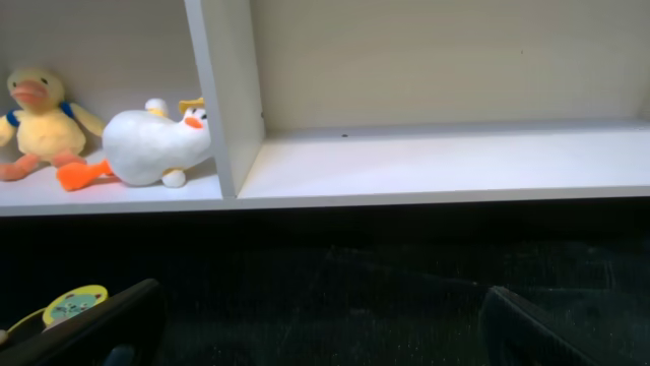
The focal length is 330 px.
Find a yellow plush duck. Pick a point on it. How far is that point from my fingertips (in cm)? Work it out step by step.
Where the fingertips would meet: at (324, 288), depth ≈ 9.9 cm
Yellow plush duck: at (51, 135), depth ≈ 38.3 cm
Forward = object depth − fingertip depth = 38.3 − 9.9 = 28.4 cm
Right of the fingertips ≈ -31.6 cm
Down from the fingertips ≈ -8.9 cm
Distance = √(forward² + right² + down²) = √(28.4² + (-31.6)² + (-8.9)²) = 43.4 cm
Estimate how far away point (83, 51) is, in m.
0.400
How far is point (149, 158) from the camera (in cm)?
32.0
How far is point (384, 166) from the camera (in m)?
0.360
